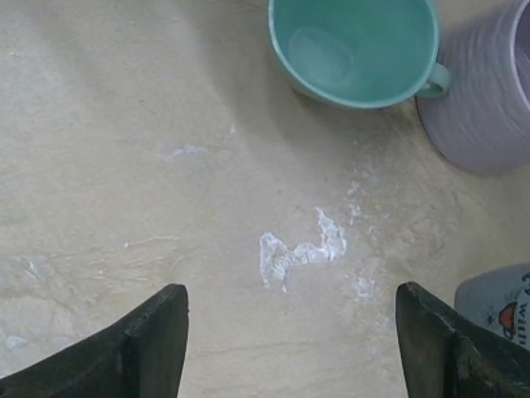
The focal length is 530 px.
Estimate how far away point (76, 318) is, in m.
0.281
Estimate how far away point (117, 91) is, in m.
0.288
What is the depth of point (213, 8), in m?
0.305
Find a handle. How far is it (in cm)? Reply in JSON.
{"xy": [438, 83], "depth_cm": 29.3}
